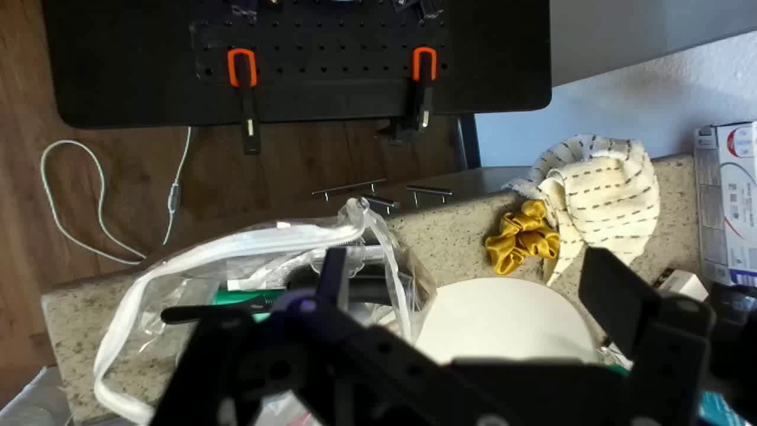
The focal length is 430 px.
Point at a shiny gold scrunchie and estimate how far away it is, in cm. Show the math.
Location: (520, 238)
Edges: (485, 247), (551, 226)
Size in pixels = √((551 - 485)² + (247 - 226)²) = 69 px
Real size ≈ 9.0 cm
Distance from the camera = focal length · real size / size in pixels = 430 · 9.0 / 69 = 56.1 cm
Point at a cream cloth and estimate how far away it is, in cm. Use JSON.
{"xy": [614, 196], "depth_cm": 54.4}
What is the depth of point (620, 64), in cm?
80.0
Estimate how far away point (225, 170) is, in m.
1.27
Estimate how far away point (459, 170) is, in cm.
147.2
